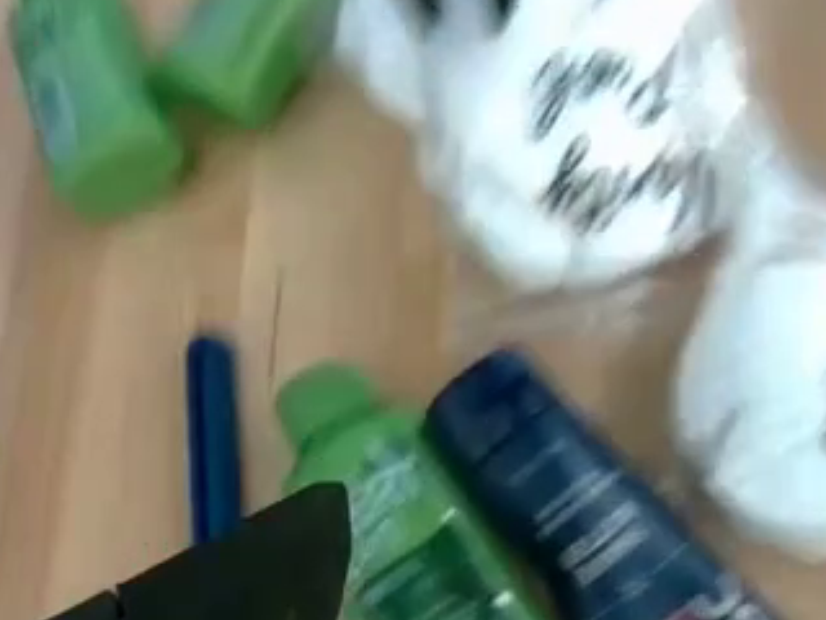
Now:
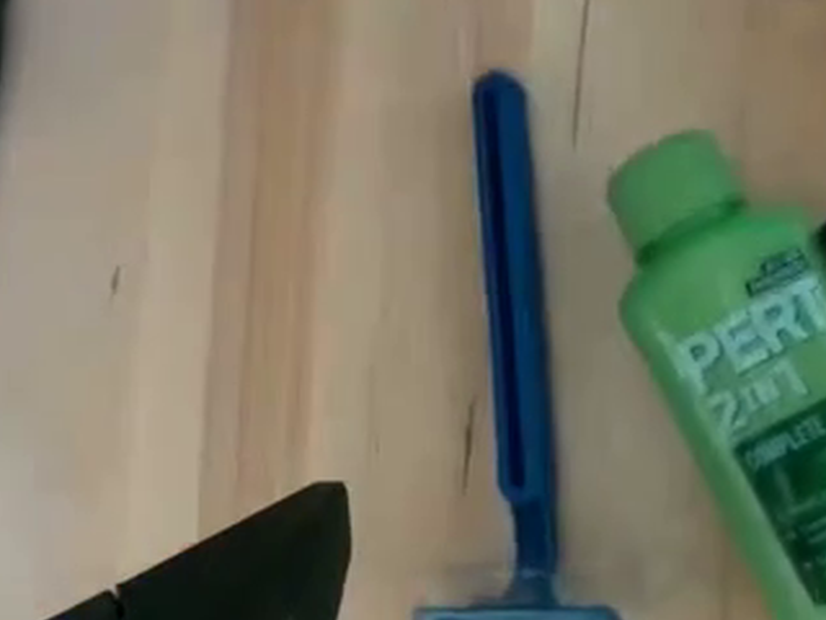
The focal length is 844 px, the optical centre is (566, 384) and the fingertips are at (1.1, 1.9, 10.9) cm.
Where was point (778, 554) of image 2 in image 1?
out of view
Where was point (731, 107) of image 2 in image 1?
[388, 342]
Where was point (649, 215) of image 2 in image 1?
[304, 418]
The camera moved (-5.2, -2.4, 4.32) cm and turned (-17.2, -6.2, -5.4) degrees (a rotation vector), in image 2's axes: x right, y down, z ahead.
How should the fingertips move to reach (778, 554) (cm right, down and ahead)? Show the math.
Match in image 1: out of view, so can't triangulate
Estimated depth ≈ 13.0 cm
Right of the camera = (x - centre x) × depth / focal length = (778 - 566) × 13.0 / 844 = 3.3 cm
Down from the camera = (y - centre y) × depth / focal length = (554 - 384) × 13.0 / 844 = 2.6 cm
From the fingertips = (right, down, depth) - fingertips = (3.3, 2.6, 13.0) - (1.1, 1.9, 10.9) = (2.2, 0.7, 2.1) cm
Would the fingertips close on that exact spot? no
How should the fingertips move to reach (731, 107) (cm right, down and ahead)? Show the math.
Match in image 1: (388, 342)
Lens distortion: small
With the camera's turn undone = (388, 342) rotated by (17.2, 6.2, 5.4) degrees = (491, 66)
Disparity in x = 491 - 731 = -240 px
Pixels from centre = 491 - 566 = -75 px
Depth = (focal length × move right - pixels from centre × move ahead) / disparity = (844 × (-5.2) - (-75) × 4.32) / (-240) = (-4388.8 - (-324)) / (-240) = -4064.8 / (-240) = 16.9 cm
Right of the camera = (x - centre x) × depth / focal length = (731 - 566) × 16.9 / 844 = 3.3 cm
Down from the camera = (y - centre y) × depth / focal length = (107 - 384) × 16.9 / 844 = -5.5 cm
From the fingertips = (right, down, depth) - fingertips = (3.3, -5.5, 16.9) - (1.1, 1.9, 10.9) = (2.2, -7.4, 6.0) cm
Would the fingertips close on that exact spot? no
